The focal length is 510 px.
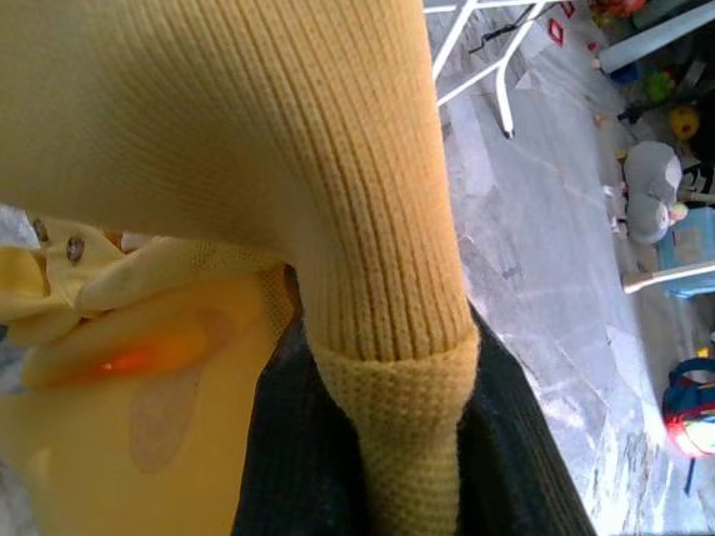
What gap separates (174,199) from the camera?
7.5cm

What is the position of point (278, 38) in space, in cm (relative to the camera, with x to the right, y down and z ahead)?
(-0.9, -2.6, 5.6)

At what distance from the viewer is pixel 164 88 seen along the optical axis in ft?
0.201

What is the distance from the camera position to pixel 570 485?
2.46 inches

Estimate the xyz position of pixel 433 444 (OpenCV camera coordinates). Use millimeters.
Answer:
(9, 20, 59)

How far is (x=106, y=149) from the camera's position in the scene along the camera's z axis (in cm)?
7.3

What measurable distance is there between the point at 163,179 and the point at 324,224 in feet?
0.093

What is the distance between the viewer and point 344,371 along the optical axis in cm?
5.8

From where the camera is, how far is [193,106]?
6.1cm

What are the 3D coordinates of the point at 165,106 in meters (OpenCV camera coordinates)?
(-0.024, -0.020, 0.063)

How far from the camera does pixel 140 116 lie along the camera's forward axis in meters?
0.065

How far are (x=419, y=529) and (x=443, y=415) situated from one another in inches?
0.58

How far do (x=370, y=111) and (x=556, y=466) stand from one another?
48mm

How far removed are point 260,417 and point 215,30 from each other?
0.155 ft

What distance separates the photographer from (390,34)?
58 mm

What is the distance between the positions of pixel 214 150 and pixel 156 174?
13 mm

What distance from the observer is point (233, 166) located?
0.214 ft
